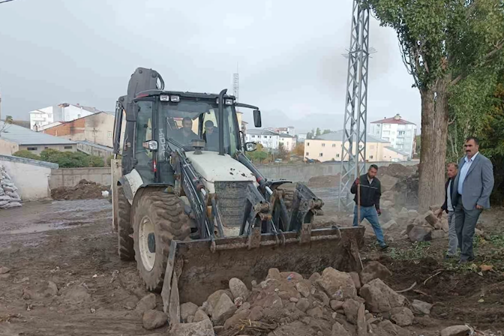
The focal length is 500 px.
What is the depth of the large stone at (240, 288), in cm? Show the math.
Edge pixels: (232, 277), (244, 300)
Physical size ≈ 28.0 cm
Size in the image = √((244 − 232)² + (300 − 277)²) = 26 px
Distance from the camera = focal length × physical size ÷ size in the image = 500 × 28.0 ÷ 26 = 538.5 cm
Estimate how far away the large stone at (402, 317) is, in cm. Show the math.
Edge pixels: (390, 317), (414, 317)
Physical size ≈ 25.0 cm
Size in the image = 414 − 390 = 24 px
Distance from the camera = focal length × physical size ÷ size in the image = 500 × 25.0 ÷ 24 = 520.8 cm
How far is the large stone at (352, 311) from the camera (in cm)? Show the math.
Edge pixels: (351, 298), (351, 323)
Physical size ≈ 24.9 cm
Size in the image = 323 − 298 = 25 px
Distance from the camera = focal length × physical size ÷ size in the image = 500 × 24.9 ÷ 25 = 498.0 cm
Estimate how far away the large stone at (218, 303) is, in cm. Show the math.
Edge pixels: (219, 290), (219, 319)
Physical size ≈ 31.6 cm
Size in the image = 319 − 290 = 29 px
Distance from the camera = focal length × physical size ÷ size in the image = 500 × 31.6 ÷ 29 = 544.8 cm
